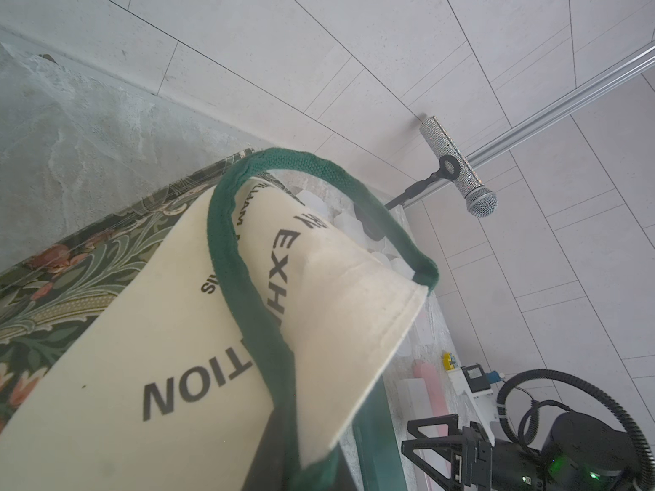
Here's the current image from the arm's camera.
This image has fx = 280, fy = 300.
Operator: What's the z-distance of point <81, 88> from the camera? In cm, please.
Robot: 30.6 centimetres.
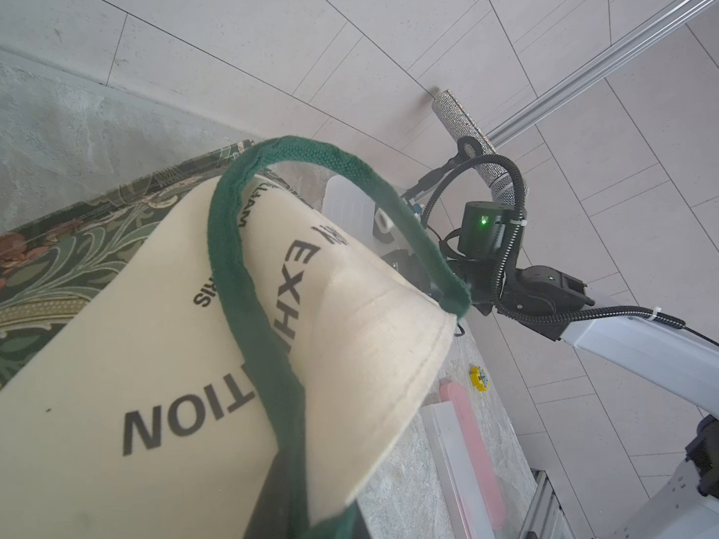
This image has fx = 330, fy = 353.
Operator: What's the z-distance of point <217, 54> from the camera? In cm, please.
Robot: 38.1 centimetres.
